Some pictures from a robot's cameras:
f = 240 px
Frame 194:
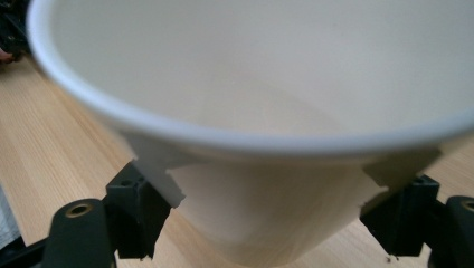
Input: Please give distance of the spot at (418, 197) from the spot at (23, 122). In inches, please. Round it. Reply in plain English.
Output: About 14 inches.
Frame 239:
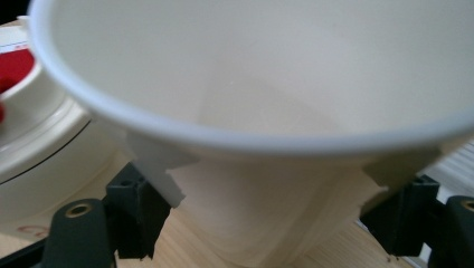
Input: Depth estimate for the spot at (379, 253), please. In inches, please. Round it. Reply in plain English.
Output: 7 inches or so.
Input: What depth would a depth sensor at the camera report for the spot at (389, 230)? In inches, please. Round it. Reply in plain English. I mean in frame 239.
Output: It's 3 inches away.
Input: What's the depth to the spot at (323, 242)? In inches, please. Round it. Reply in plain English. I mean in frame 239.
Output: The depth is 7 inches.
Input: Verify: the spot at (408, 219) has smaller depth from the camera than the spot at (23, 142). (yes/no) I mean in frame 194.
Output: Yes
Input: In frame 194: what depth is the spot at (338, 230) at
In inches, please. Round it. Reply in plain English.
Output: 7 inches.
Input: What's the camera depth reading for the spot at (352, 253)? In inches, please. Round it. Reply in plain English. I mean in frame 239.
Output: It's roughly 7 inches from the lens.
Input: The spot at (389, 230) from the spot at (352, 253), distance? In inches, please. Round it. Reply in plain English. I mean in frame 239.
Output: Estimated: 5 inches.
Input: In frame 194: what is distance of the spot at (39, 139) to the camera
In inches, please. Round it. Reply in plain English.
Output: Somewhere near 10 inches.
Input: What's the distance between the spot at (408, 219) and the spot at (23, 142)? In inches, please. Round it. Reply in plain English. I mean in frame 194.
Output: Close to 13 inches.
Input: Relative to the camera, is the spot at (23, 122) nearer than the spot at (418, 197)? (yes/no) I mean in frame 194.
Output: No
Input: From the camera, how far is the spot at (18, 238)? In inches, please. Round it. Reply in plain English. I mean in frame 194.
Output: Somewhere near 8 inches.
